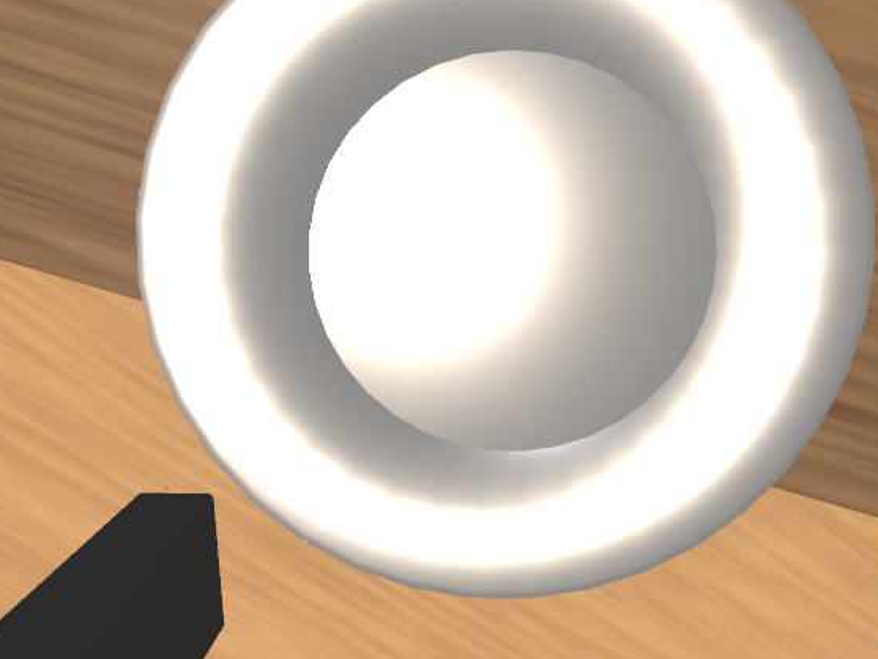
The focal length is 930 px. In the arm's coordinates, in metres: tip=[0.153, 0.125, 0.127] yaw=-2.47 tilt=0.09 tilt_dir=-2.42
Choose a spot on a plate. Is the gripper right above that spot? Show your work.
Plate: pixel (505, 243)
Going straight down, the gripper lands at: (505, 251)
Error right in the picture ~ 0.000 m
Error up in the picture ~ 0.002 m
Picture right, in the arm's axes = (cos(yaw), sin(yaw)) = (cos(-2.47), sin(-2.47)) = (-0.783, -0.622)
Picture up, in the arm's axes = (-sin(yaw), cos(yaw)) = (0.622, -0.783)
Move = error right * picture right + error up * picture up = 0.000 * (-0.783, -0.622) + 0.002 * (0.622, -0.783) = (0.001, -0.002) m
Target = tip + move = (0.153, 0.125) + (0.001, -0.002) = (0.154, 0.123) m
Length of the move = sqrt(0.001**2 + (-0.002)**2) = 0.002 m
Lined up (within 0.02 m)? 0.002 < 0.02, so yes
